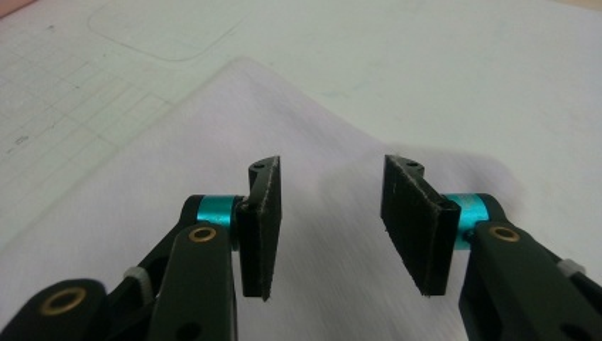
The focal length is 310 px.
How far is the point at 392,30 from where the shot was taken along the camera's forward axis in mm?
261

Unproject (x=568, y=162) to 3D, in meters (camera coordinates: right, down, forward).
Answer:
(0.160, -0.004, 0.182)

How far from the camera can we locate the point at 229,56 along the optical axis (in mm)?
254

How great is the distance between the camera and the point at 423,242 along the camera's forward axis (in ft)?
0.25

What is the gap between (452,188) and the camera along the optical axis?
177 millimetres

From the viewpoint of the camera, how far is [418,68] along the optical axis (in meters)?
0.23

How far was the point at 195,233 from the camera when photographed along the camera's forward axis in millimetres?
67

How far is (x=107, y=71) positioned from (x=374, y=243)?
9.76 inches

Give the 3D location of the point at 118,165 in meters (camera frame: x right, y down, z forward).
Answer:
(-0.118, -0.003, 0.199)

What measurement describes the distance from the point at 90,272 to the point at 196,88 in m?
0.14

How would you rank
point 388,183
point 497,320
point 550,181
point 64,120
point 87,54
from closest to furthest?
point 497,320
point 388,183
point 550,181
point 64,120
point 87,54

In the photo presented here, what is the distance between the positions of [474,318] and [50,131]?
0.891 feet

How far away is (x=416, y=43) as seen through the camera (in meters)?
0.25

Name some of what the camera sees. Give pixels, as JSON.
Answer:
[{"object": "towel", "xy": [176, 213]}, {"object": "rings", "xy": [216, 208]}]

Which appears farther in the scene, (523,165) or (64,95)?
(64,95)

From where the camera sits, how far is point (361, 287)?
0.15 m

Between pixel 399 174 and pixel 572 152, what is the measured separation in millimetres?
167

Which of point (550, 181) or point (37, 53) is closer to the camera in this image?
point (550, 181)
